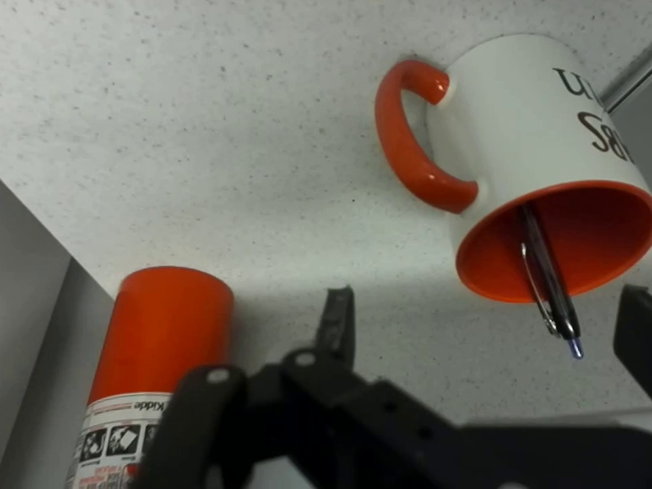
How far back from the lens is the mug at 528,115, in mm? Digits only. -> 196
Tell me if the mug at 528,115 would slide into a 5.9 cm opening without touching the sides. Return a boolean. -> false
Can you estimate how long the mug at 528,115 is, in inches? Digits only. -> 4.9
